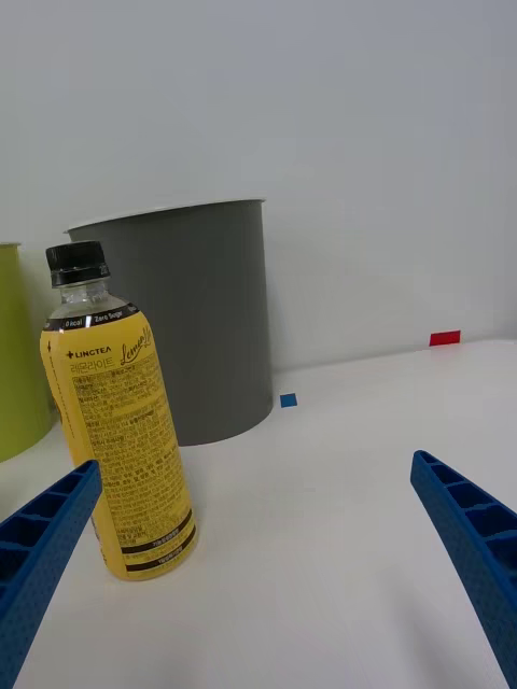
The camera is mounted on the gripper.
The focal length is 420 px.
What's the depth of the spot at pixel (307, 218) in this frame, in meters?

Close to 0.546 m.

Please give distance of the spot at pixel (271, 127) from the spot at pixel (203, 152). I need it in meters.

Roughly 0.089 m in a straight line.

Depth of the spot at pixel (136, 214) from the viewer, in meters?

0.347 m, roughly.

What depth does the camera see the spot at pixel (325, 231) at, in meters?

Somewhere near 0.553 m.

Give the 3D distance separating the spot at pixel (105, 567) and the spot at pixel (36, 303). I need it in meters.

approx 0.401 m

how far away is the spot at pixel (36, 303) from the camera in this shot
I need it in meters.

It's roughly 0.564 m from the lens.

